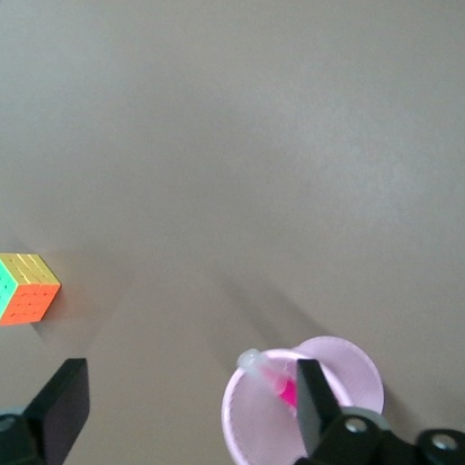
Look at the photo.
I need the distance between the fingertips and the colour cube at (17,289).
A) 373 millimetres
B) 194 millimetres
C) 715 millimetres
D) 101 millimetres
A
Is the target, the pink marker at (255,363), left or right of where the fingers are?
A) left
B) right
B
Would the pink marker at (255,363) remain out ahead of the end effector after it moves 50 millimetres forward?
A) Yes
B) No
A
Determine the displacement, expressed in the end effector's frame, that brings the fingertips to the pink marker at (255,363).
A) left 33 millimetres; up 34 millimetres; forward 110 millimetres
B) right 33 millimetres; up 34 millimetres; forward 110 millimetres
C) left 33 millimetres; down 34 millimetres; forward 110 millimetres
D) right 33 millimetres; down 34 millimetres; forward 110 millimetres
D
